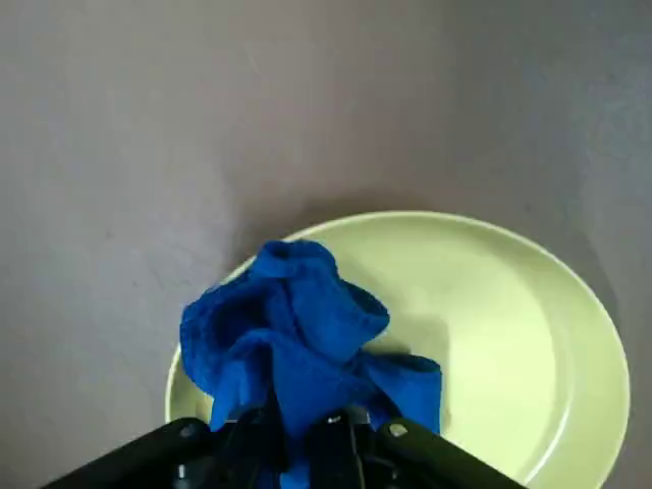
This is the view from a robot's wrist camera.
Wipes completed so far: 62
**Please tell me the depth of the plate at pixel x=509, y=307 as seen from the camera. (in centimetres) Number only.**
16.0

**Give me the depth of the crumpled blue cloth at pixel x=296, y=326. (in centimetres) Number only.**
12.1

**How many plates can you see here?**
There is one plate.

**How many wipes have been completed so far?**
62 wipes have been completed so far.

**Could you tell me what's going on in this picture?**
A black gripper is holding a crumpled blue cloth over a pale yellow-green plate on a plain greyish surface.

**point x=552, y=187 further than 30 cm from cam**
No.

